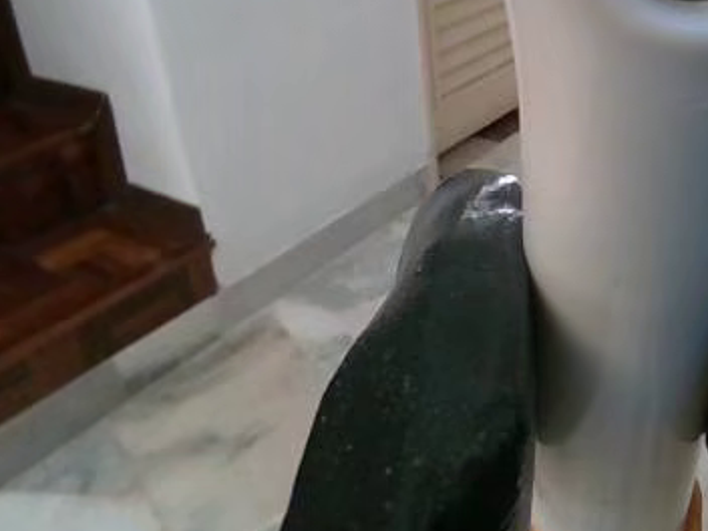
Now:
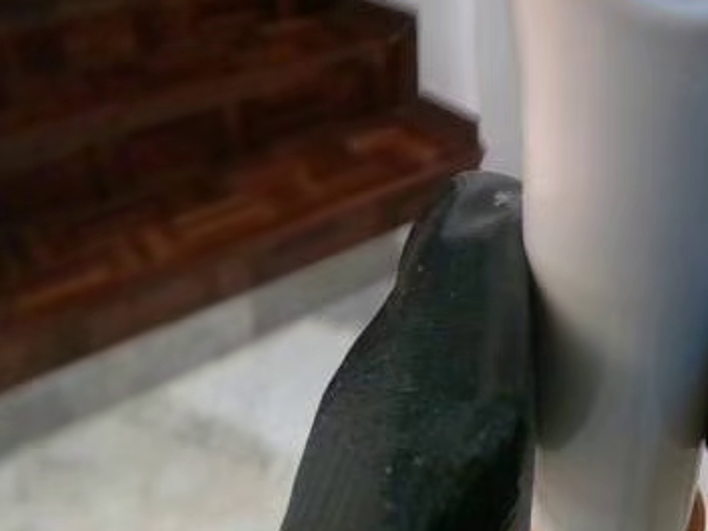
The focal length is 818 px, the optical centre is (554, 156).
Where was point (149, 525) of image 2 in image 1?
out of view
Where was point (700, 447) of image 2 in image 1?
on the gripper
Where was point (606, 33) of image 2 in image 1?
moved
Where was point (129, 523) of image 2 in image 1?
out of view
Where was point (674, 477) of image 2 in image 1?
on the gripper
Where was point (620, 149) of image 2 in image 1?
moved
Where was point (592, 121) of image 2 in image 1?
moved
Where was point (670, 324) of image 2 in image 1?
on the gripper
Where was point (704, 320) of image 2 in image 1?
on the gripper
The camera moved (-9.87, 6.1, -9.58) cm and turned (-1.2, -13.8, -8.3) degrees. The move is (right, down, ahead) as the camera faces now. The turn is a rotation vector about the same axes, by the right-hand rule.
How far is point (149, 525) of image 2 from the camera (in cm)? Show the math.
In image 1: out of view, so can't triangulate
Depth ≈ 94.5 cm
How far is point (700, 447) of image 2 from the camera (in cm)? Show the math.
In image 1: it moves with the camera, so can't triangulate
Depth ≈ 9.0 cm
